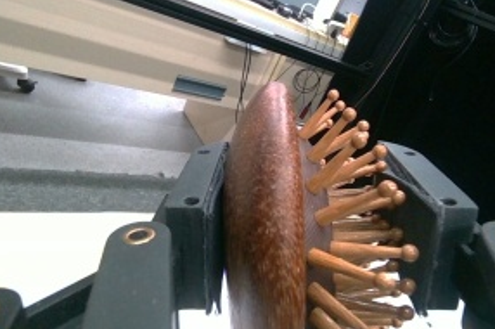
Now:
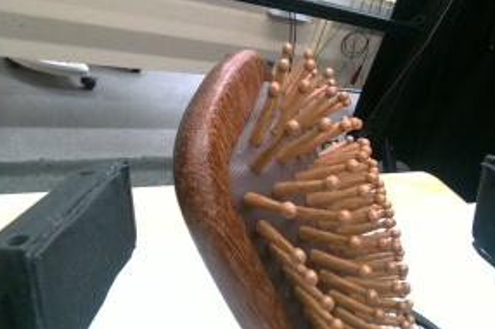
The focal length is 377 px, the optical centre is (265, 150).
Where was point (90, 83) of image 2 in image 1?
[28, 87]
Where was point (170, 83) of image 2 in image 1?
[117, 97]
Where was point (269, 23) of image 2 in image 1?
[224, 50]
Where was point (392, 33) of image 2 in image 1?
[342, 75]
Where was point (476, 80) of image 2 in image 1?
[415, 128]
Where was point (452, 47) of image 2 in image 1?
[395, 95]
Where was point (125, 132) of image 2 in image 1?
[60, 143]
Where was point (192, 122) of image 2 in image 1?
moved
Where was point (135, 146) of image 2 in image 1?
[70, 158]
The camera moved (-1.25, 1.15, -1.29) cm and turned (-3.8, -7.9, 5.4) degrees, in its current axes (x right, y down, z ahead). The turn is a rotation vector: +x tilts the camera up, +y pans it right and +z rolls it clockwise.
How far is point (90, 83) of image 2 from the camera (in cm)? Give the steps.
In image 1: (28, 87)
Lens distortion: small
Without the rotation = (28, 87) rotated by (3.8, 7.9, -5.4) degrees = (87, 86)
Disparity in x = 87 - 90 = -3 px, too small to triangulate
Estimated depth ≈ 168.8 cm
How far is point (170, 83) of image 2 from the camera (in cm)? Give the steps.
In image 1: (117, 97)
Lens distortion: small
Without the rotation = (117, 97) rotated by (3.8, 7.9, -5.4) degrees = (168, 85)
Disparity in x = 168 - 170 = -2 px, too small to triangulate
Estimated depth ≈ 196.6 cm
